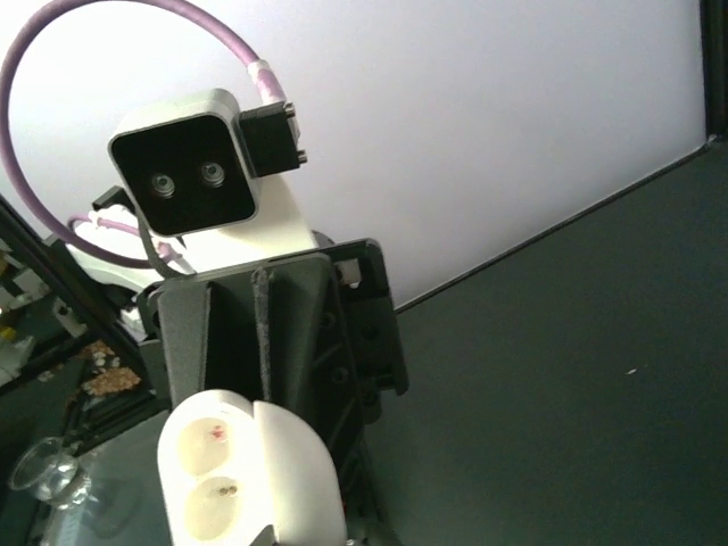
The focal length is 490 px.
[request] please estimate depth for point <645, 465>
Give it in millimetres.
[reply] ~485 millimetres
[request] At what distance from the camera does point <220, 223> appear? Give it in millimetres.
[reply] ~165 millimetres
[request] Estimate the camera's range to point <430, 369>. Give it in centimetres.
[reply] ~68 centimetres
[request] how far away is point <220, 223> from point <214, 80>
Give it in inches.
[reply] ~21 inches
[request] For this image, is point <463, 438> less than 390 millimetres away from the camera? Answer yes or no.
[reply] No
